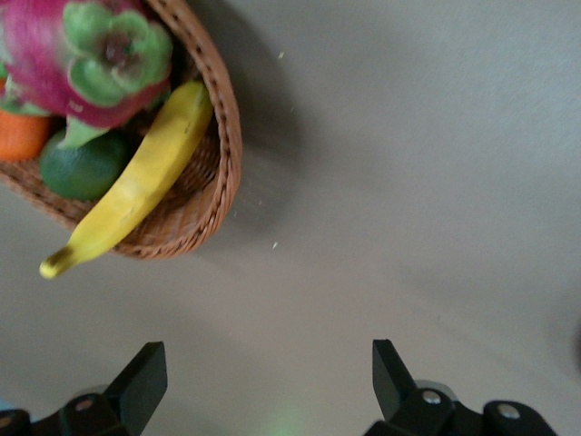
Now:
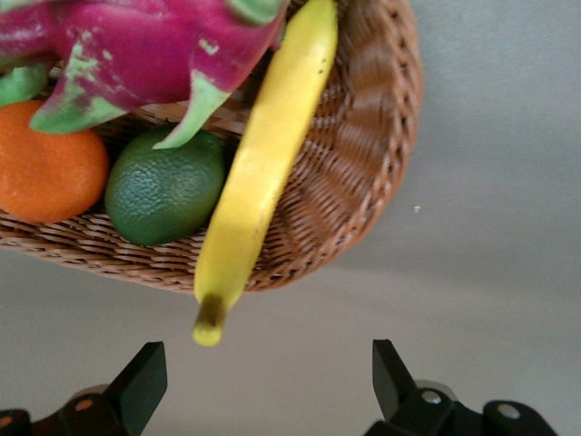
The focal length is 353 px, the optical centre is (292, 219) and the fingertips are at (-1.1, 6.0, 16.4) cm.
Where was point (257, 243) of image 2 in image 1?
[121, 226]
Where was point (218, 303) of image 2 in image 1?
[68, 253]
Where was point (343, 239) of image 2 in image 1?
[182, 244]
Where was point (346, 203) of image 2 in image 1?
[196, 221]
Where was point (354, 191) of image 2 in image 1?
[199, 215]
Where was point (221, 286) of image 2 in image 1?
[79, 244]
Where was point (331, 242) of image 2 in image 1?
[173, 243]
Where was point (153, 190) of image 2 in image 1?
[64, 166]
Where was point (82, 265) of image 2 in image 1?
[20, 195]
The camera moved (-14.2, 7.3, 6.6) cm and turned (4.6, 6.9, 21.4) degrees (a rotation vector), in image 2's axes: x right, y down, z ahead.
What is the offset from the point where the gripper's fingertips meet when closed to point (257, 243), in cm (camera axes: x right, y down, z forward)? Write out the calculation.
Same point in image 1: (121, 226)
Lens distortion: small
Corrected for the turn = (121, 226) rotated by (-4.6, -6.9, -21.4) degrees = (85, 331)
Shift in x = 85 - 257 = -172 px
Pixels from centre = 85 - 292 = -207 px
Depth = (focal length × move right - pixels from centre × move ahead) / shift = (353 × (-14.2) - (-207) × 6.6) / (-172) = (-5012.6 - (-1366.2)) / (-172) = -3646.4 / (-172) = 21.2 cm
Right of the camera = (x - centre x) × depth / focal length = (257 - 292) × 21.2 / 353 = -2.1 cm
Down from the camera = (y - centre y) × depth / focal length = (243 - 219) × 21.2 / 353 = 1.4 cm
From the fingertips = (right, down, depth) - fingertips = (-2.1, 1.4, 21.2) - (-1.1, 6.0, 16.4) = (-1.0, -4.6, 4.8) cm
Would the fingertips close on that exact spot? no
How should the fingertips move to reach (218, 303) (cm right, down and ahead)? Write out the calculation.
Same point in image 1: (68, 253)
Lens distortion: small
Corrected for the turn = (68, 253) rotated by (-4.6, -6.9, -21.4) degrees = (36, 383)
Shift in x = 36 - 218 = -182 px
Pixels from centre = 36 - 292 = -256 px
Depth = (focal length × move right - pixels from centre × move ahead) / shift = (353 × (-14.2) - (-256) × 6.6) / (-182) = (-5012.6 - (-1689.6)) / (-182) = -3323 / (-182) = 18.3 cm
Right of the camera = (x - centre x) × depth / focal length = (218 - 292) × 18.3 / 353 = -3.8 cm
Down from the camera = (y - centre y) × depth / focal length = (303 - 219) × 18.3 / 353 = 4.4 cm
From the fingertips = (right, down, depth) - fingertips = (-3.8, 4.4, 18.3) - (-1.1, 6.0, 16.4) = (-2.7, -1.6, 1.9) cm
Would the fingertips close on that exact spot? no
